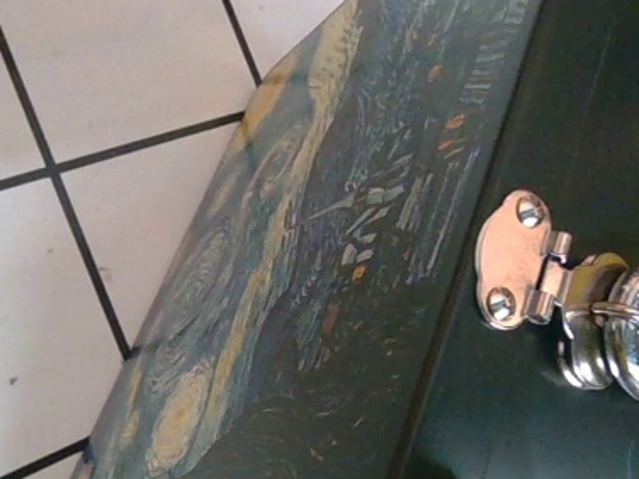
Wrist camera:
the black box @ (350,379) camera range (m): 0.111
the point at (85,230) observed depth (m): 0.250
true distance the point at (48,308) to the black box @ (350,379) (m): 0.164
nearer of the point at (605,135) and the point at (48,308): point at (605,135)
closer to camera (the point at (539,420) vs the point at (634,34)): point at (539,420)
the point at (396,218) to the point at (605,135) dist (m): 0.039
Euclidean distance the point at (299,427) to the point at (85,230) (m): 0.163
